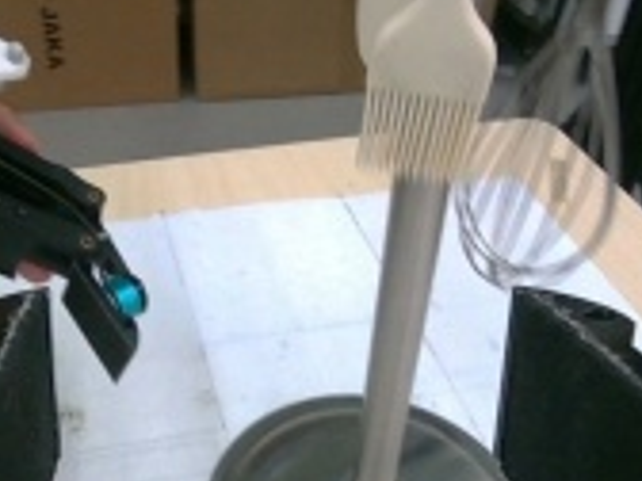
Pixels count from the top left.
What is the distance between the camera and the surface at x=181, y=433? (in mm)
approx. 413 millimeters
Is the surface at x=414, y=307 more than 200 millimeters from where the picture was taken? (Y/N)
Y
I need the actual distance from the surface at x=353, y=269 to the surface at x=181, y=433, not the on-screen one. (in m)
approx. 0.171 meters
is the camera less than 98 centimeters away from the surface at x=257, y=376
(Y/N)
Y
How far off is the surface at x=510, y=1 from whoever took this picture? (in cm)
approx. 248.5 centimeters
